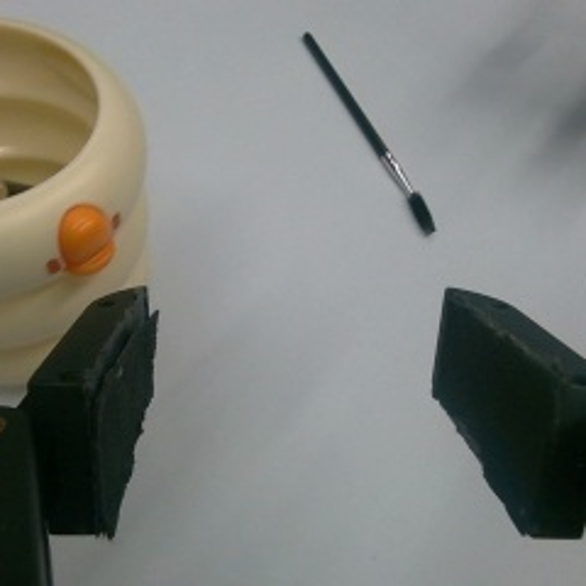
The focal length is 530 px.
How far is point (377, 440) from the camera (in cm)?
21.9
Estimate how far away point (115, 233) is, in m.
0.156
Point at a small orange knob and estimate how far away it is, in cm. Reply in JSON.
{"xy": [86, 225], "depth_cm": 14.2}
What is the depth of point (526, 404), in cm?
7.6
